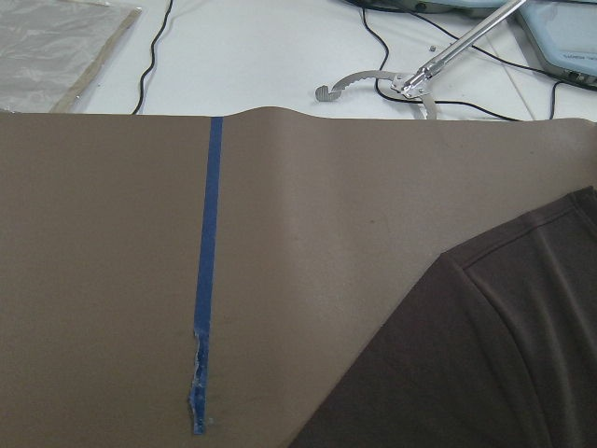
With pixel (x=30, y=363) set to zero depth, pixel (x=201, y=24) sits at 40.9 centimetres.
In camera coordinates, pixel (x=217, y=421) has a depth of 23.9 centimetres.
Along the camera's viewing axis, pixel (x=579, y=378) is 26.8 centimetres out.
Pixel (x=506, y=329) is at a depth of 28.2 centimetres.
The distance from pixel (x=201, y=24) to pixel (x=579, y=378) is 64.7 centimetres.
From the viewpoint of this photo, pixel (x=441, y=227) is 33.1 centimetres away.
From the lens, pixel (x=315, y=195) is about 33.9 centimetres away.
